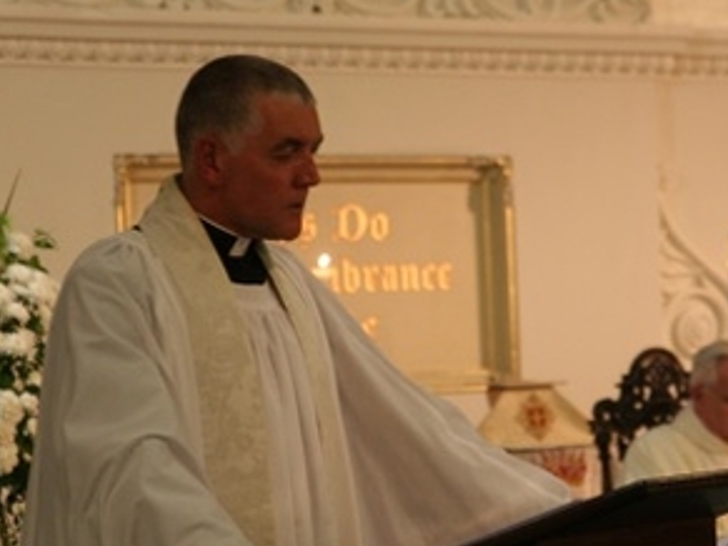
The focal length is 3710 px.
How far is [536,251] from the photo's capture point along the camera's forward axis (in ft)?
56.6

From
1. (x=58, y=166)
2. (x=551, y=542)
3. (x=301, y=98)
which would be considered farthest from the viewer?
(x=58, y=166)

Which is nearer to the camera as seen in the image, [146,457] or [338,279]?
[146,457]

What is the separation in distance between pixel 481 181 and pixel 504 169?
13 centimetres

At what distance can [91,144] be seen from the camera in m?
15.9

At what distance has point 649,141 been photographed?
17.7 m

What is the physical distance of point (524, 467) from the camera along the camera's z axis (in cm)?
646

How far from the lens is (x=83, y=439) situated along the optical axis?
19.1 feet

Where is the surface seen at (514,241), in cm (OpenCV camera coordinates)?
(70, -14, 1716)

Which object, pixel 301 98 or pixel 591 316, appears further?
pixel 591 316

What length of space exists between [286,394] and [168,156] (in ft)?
31.5

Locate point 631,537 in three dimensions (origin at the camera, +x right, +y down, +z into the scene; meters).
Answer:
(0.39, 0.39, 5.41)

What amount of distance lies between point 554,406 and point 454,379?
1082 millimetres

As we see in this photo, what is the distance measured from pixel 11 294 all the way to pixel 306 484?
329 cm

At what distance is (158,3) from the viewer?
16.1 m

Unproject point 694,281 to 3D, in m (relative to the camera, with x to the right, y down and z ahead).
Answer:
(1.62, 0.04, 18.16)

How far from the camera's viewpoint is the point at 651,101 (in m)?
17.7

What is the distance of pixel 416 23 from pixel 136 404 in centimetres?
1104

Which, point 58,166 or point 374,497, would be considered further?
point 58,166

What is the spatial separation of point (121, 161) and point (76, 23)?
0.63 meters

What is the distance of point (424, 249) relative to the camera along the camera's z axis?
668 inches

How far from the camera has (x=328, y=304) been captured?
6.78 meters

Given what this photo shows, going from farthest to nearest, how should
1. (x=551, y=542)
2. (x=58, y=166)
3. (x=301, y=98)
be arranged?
1. (x=58, y=166)
2. (x=301, y=98)
3. (x=551, y=542)
